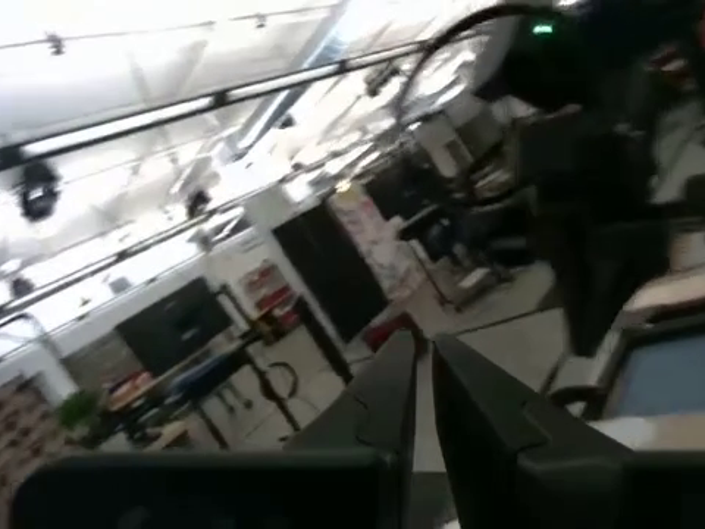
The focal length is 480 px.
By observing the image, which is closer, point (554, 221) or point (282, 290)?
point (554, 221)

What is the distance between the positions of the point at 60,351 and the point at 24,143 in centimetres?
177.2

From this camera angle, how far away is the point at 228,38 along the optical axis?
3877 millimetres

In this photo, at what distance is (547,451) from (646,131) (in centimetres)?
31.3

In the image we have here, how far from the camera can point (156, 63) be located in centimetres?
359.5

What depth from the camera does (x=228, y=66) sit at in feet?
13.290

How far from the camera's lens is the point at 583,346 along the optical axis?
0.275 meters

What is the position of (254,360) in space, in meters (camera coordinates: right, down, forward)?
(-0.748, 0.744, 3.712)

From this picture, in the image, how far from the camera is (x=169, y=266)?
15.371 ft

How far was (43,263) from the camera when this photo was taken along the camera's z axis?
4.309 metres

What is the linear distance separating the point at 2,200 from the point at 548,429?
15.293 ft

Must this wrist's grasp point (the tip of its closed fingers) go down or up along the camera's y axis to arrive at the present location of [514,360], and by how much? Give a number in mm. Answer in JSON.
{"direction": "down", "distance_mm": 578}

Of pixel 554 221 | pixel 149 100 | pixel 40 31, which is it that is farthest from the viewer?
pixel 149 100

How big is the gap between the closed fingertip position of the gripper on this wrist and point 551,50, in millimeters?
265

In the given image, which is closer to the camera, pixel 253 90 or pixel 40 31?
pixel 40 31

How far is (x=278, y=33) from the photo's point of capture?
13.570 feet

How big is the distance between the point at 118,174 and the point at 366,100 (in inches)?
102.90

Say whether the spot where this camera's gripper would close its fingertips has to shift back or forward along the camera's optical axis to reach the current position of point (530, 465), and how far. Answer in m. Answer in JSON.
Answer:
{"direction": "back", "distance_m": 0.056}

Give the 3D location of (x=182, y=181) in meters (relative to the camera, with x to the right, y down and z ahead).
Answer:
(-1.652, -0.811, 4.754)

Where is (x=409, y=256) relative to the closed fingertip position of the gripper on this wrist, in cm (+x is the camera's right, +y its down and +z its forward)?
(54.0, -9.7, 451.3)

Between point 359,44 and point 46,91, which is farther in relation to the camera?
point 359,44

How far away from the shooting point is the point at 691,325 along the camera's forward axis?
611 mm

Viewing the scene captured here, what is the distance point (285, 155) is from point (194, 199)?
102.7 cm

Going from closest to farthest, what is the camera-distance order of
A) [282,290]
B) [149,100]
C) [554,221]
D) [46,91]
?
[554,221]
[46,91]
[149,100]
[282,290]

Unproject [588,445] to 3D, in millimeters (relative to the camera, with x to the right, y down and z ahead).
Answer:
(29, 22, 56)

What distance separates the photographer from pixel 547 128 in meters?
0.261

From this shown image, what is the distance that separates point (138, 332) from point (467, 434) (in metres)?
3.691
